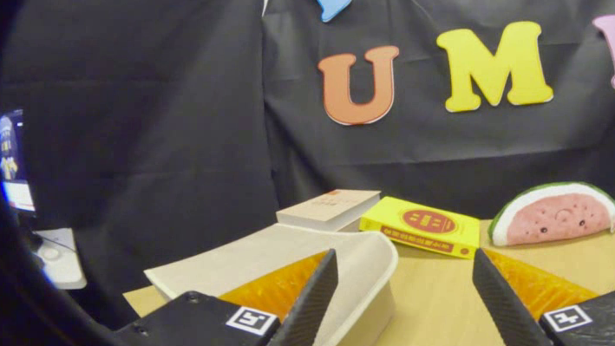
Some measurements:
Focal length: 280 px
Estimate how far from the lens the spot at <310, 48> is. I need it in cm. About 108.0 cm
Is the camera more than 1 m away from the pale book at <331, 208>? No
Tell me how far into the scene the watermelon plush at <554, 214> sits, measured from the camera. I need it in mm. About 399 mm
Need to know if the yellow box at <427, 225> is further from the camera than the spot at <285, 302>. Yes
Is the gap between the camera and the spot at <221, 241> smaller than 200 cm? Yes
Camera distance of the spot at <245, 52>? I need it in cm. About 114.5 cm
